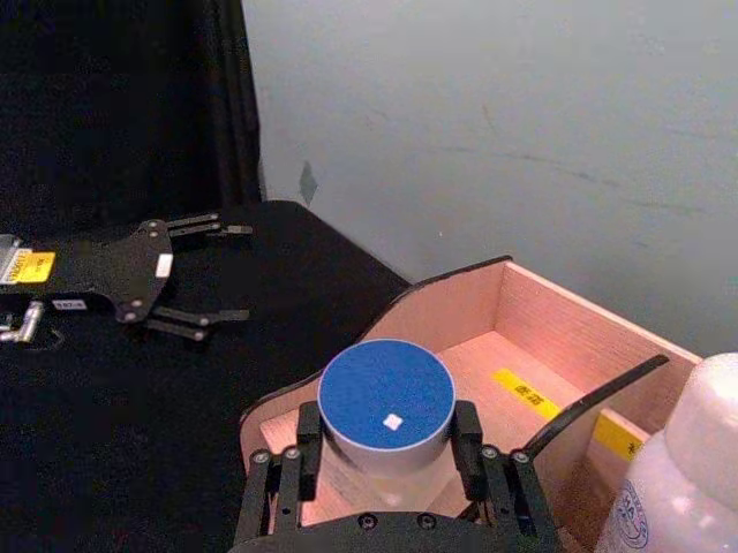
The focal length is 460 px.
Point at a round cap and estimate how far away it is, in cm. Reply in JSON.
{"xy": [700, 432], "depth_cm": 11.4}
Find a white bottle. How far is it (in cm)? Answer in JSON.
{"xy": [675, 506], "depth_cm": 12.2}
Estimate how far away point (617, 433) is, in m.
0.19
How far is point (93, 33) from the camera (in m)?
0.74
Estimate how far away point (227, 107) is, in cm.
87.8
